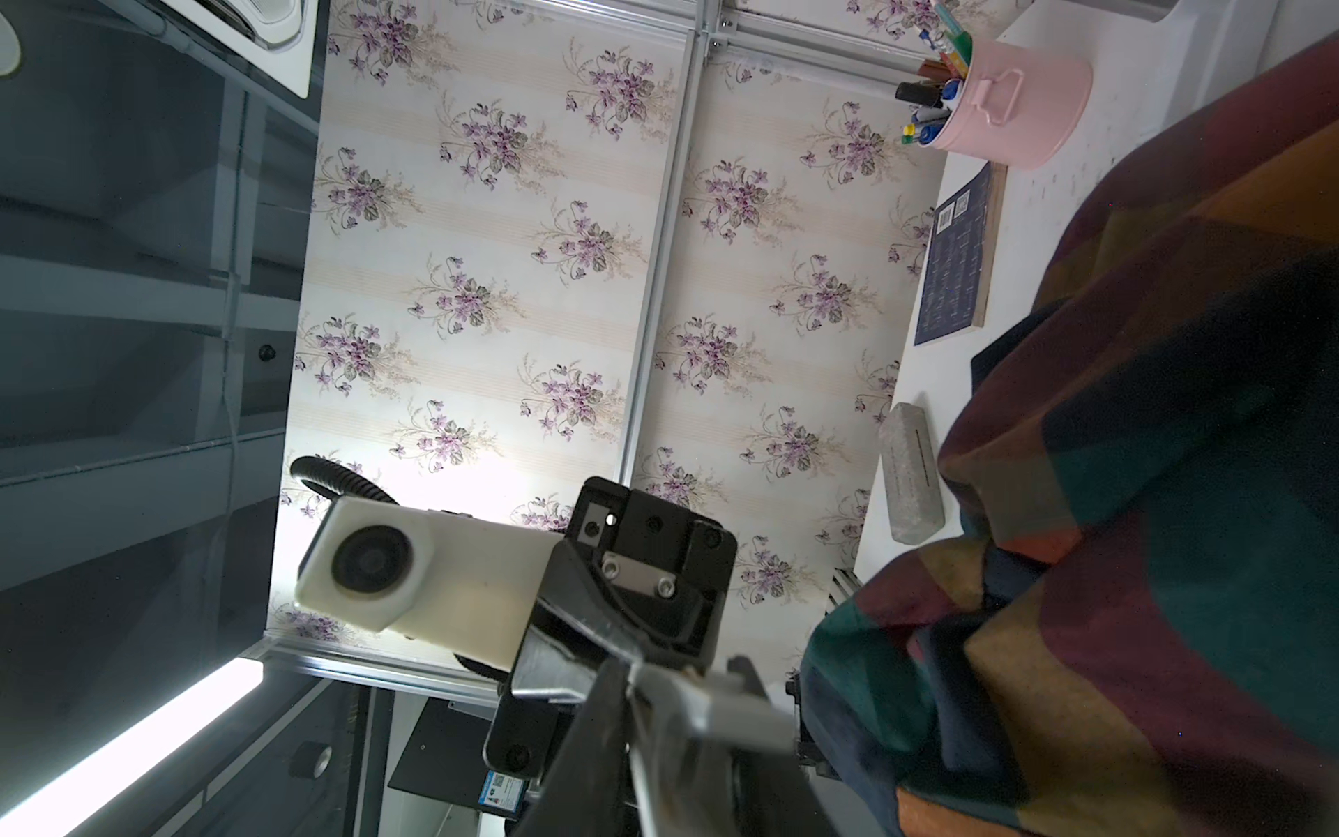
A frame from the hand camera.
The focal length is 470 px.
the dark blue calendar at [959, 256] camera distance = 575 mm
